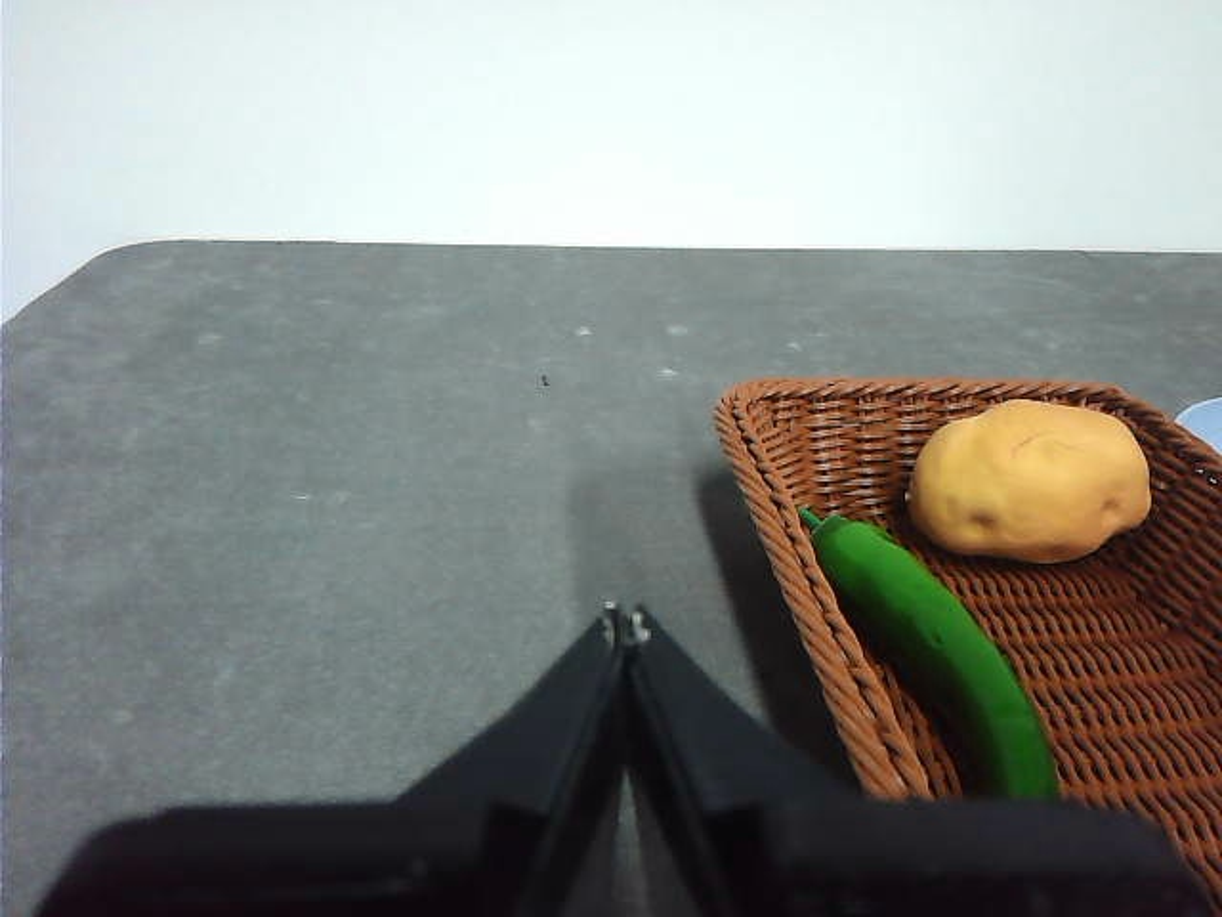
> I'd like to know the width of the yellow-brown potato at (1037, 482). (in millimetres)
I'd say 88 mm.
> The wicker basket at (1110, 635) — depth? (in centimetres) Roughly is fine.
Close to 32 cm.
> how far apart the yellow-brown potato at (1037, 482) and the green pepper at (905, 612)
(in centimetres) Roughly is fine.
About 8 cm apart.
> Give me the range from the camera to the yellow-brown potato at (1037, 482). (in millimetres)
Looks like 323 mm.
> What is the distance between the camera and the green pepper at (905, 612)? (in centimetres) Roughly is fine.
Approximately 29 cm.
